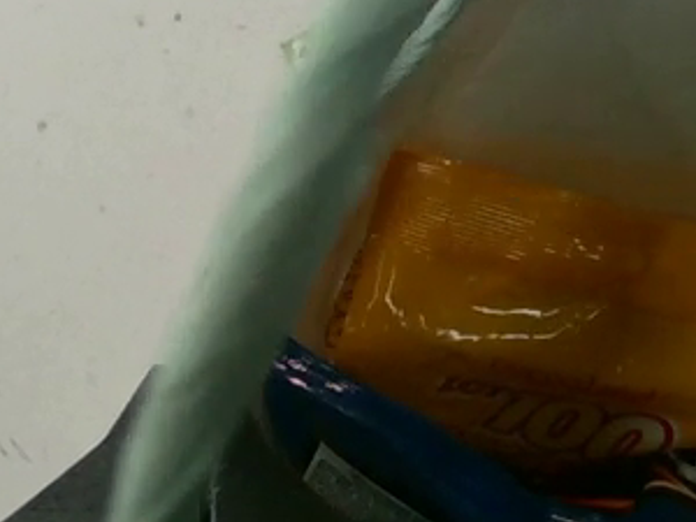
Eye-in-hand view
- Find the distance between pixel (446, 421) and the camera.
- about 0.238m
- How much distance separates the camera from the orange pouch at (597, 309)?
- about 0.231m
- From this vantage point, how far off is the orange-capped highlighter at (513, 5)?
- This photo doesn't show any orange-capped highlighter.
